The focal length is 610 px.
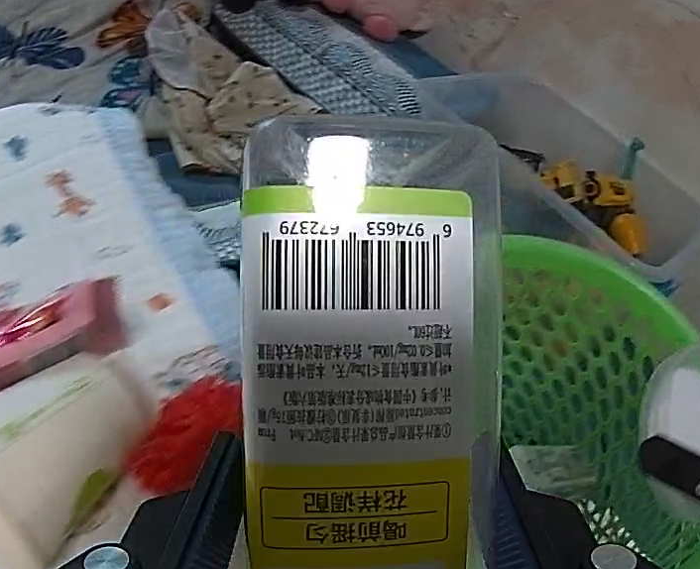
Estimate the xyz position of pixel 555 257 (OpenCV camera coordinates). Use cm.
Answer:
(14.8, -2.0, 42.3)

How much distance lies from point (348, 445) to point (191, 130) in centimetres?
95.5

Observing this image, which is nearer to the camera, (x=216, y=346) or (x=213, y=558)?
(x=213, y=558)

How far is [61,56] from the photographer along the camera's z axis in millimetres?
900

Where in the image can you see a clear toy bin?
(614, 204)

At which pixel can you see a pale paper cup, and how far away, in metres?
(39, 442), 0.204 metres

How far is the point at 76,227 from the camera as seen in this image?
0.368 m

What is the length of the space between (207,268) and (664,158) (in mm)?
797

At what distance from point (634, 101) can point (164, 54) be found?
0.789m

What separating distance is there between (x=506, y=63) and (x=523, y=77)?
5.4cm

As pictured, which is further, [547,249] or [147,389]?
[547,249]

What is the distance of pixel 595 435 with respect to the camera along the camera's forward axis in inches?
18.94

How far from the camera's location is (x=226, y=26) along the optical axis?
3.795ft

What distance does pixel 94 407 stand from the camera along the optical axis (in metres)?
0.229

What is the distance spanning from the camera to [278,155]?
92 millimetres

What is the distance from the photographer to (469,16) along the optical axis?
1061 millimetres

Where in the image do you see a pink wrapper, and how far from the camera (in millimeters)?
[3,356], 227 millimeters

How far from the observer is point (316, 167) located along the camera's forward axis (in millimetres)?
92

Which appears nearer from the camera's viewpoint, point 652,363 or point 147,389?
point 147,389

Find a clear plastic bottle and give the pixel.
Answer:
(361, 412)

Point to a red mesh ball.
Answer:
(187, 432)

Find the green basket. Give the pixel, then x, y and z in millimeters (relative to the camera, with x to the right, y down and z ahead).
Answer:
(594, 373), at (200, 72, 469)

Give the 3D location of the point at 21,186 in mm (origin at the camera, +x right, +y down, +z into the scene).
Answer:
(-229, -69, 379)
